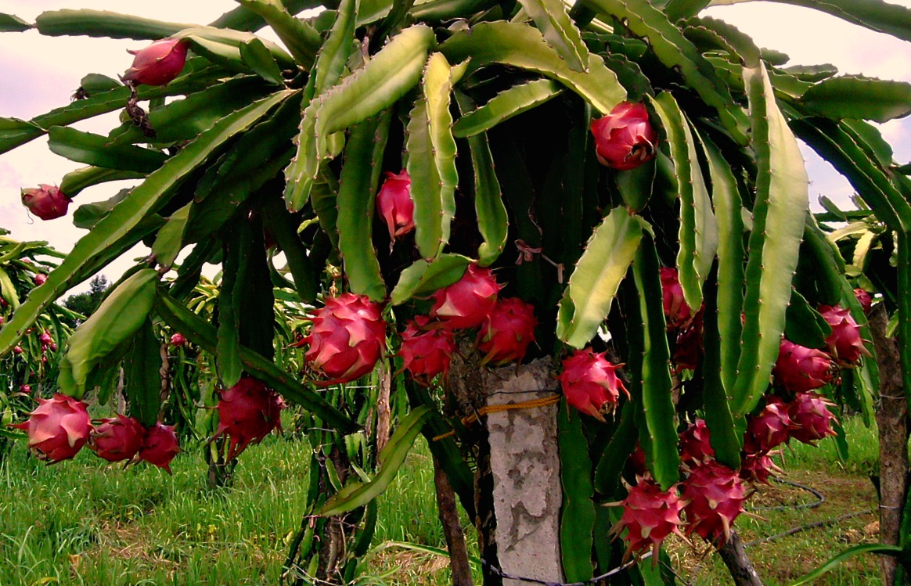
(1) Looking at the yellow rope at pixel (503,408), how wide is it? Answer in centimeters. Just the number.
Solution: 0.9
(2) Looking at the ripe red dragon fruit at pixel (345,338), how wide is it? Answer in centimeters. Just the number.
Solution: 8.3
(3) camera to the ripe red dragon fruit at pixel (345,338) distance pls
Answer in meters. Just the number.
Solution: 1.065
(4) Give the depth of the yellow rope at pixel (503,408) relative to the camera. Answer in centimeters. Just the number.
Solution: 127.5
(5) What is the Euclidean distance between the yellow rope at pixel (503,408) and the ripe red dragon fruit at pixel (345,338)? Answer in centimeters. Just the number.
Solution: 29.5
